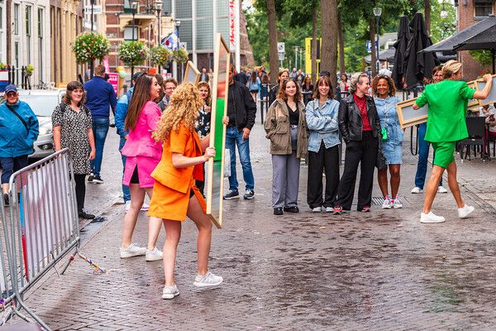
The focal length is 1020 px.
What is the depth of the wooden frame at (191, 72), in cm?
983.6
